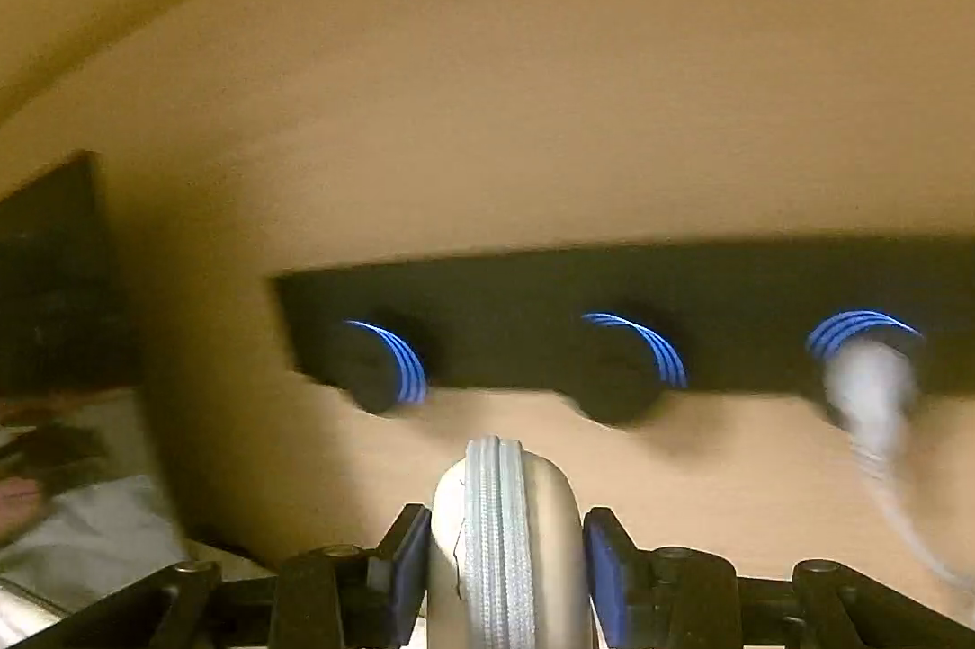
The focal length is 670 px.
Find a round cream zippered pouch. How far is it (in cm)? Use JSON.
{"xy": [505, 565], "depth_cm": 11.6}
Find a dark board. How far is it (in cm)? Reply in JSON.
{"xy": [2, 296], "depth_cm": 38.8}
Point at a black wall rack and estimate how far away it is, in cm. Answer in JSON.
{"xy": [703, 318], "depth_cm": 31.6}
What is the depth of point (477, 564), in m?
0.12
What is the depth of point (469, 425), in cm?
40.8
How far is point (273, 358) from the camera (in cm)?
45.3
